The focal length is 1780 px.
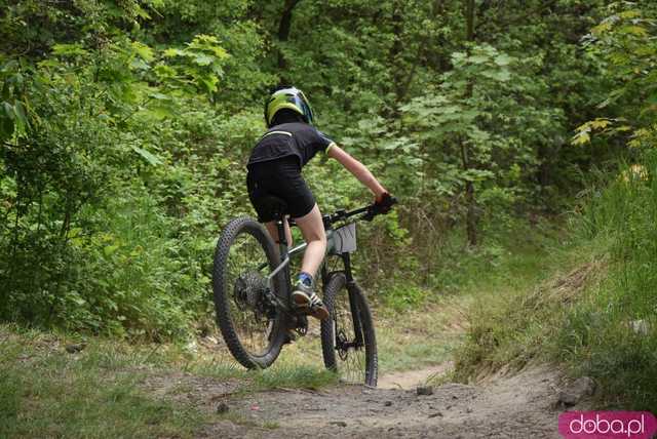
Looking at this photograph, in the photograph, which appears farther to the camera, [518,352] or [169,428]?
[518,352]

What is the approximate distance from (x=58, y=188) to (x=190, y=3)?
1460 centimetres

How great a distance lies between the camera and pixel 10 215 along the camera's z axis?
1361 centimetres

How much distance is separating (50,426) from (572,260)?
24.4ft

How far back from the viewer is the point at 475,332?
14.5 metres

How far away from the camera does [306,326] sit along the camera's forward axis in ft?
41.2

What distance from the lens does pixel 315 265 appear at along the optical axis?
39.2 feet

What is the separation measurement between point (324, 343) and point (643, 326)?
3347mm

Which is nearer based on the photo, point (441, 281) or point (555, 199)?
point (441, 281)

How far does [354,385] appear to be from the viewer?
12.4 m

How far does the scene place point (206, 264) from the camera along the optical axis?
1828cm

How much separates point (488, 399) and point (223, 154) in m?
11.5

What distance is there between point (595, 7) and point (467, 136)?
6.43m

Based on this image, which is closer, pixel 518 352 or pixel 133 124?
pixel 518 352

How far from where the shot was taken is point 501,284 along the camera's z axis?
2475 cm

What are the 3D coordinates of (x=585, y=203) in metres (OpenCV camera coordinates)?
(2.37, -0.15, 16.39)

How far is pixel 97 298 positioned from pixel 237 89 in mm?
14639

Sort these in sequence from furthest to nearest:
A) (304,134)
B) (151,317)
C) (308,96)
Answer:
(308,96) > (151,317) > (304,134)

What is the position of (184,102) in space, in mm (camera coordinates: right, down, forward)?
(-1841, -1500, 22687)

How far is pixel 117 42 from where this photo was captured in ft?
50.1

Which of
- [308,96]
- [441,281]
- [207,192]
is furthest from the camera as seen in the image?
[308,96]

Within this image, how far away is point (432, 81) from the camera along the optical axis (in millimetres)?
31203

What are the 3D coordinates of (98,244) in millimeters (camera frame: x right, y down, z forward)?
(-1860, 203, 14344)
